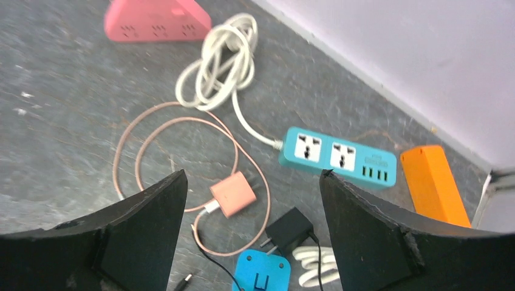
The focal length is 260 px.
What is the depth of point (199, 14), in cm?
37.1
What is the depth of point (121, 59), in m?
0.382
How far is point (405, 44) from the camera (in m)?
0.377
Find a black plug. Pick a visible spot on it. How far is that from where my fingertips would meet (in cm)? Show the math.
Where the fingertips would meet: pixel (253, 175), depth: about 15.0 cm
Black plug: pixel (290, 230), depth: about 31.5 cm
Ahead = object depth - fingertip depth = 31.5 - 15.0 = 16.5 cm
Right of the fingertips: about 4.3 cm
Down from the fingertips: about 8.5 cm
Total distance = sqrt(ahead^2 + right^2 + down^2) = sqrt(16.5^2 + 4.3^2 + 8.5^2) = 19.1 cm
